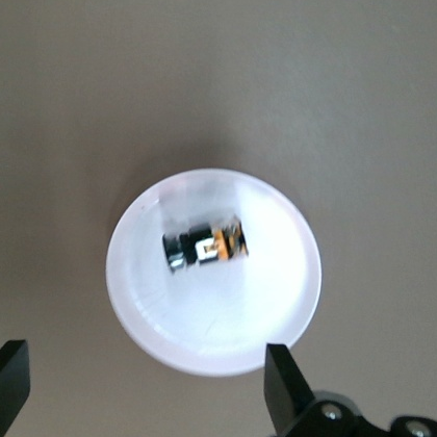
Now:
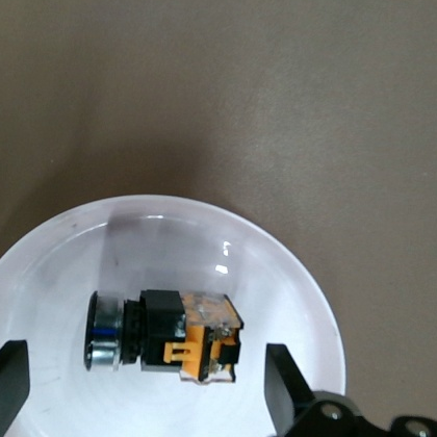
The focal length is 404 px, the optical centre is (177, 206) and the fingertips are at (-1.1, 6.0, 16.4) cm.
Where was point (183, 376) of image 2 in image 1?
[221, 260]
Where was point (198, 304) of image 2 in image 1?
[218, 223]
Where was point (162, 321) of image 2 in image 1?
[201, 237]
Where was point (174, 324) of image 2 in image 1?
[207, 236]
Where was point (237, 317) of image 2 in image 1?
[238, 221]
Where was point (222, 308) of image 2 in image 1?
[231, 221]
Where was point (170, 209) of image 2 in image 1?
[187, 180]
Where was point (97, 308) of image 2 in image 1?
[166, 242]
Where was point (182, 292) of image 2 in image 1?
[210, 222]
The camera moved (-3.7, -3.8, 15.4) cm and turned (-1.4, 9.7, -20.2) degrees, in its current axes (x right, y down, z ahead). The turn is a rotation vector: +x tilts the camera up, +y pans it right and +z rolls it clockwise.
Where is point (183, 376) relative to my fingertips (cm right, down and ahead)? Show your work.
Match in image 1: (221, 260)
Lens distortion: small
Without the rotation = (221, 260) rotated by (1.4, -9.7, 20.2) degrees = (134, 250)
Shift in y = 250 - 376 = -126 px
Pixels from centre = 250 - 206 = 44 px
Depth = (focal length * move down - pixels from centre * move ahead) / shift = (404 * (-3.8) - 44 * 15.4) / (-126) = (-1535.2 - 677.6) / (-126) = -2212.8 / (-126) = 17.6 cm
Right of the camera = (x - centre x) * depth / focal length = (183 - 177) * 17.6 / 404 = 0.3 cm
Down from the camera = (y - centre y) * depth / focal length = (376 - 206) * 17.6 / 404 = 7.4 cm
Offset = (right, down, depth) - fingertips = (0.3, 7.4, 17.6) - (-1.1, 6.0, 16.4) = (1.4, 1.4, 1.2) cm
Would closing now pinch that exact spot? maybe
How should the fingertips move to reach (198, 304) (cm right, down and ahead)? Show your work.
Match in image 1: (218, 223)
Lens distortion: small
Without the rotation = (218, 223) rotated by (1.4, -9.7, 20.2) degrees = (144, 214)
Shift in y = 214 - 304 = -90 px
Pixels from centre = 214 - 206 = 8 px
Depth = (focal length * move down - pixels from centre * move ahead) / shift = (404 * (-3.8) - 8 * 15.4) / (-90) = (-1535.2 - 123.2) / (-90) = -1658.4 / (-90) = 18.4 cm
Right of the camera = (x - centre x) * depth / focal length = (198 - 177) * 18.4 / 404 = 1.0 cm
Down from the camera = (y - centre y) * depth / focal length = (304 - 206) * 18.4 / 404 = 4.5 cm
Offset = (right, down, depth) - fingertips = (1.0, 4.5, 18.4) - (-1.1, 6.0, 16.4) = (2.1, -1.5, 2.0) cm
Would closing now pinch that exact spot? no
